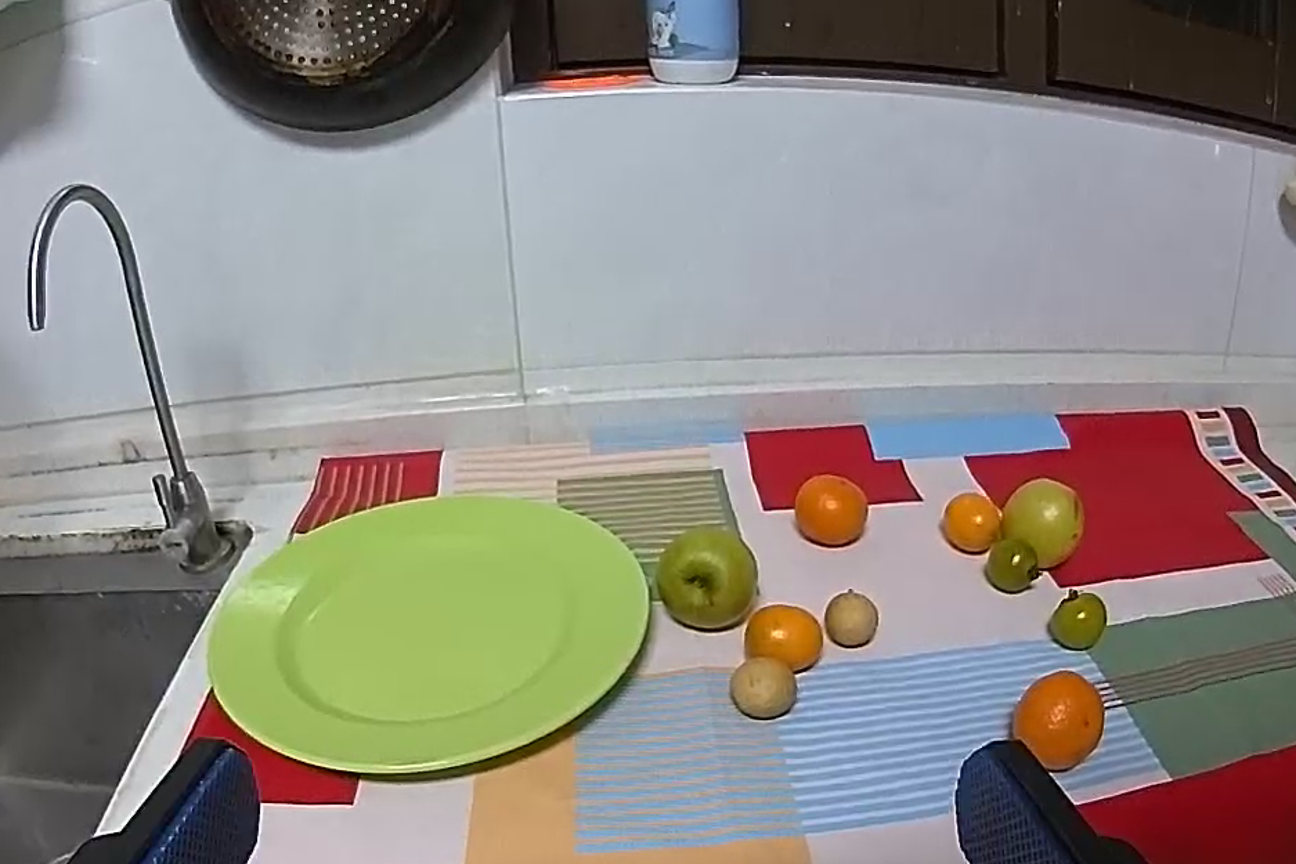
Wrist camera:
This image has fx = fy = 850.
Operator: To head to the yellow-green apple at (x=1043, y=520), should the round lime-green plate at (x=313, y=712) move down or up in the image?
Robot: up
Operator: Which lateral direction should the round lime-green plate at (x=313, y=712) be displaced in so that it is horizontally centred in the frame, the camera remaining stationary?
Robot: right
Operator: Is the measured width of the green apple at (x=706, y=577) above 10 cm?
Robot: No
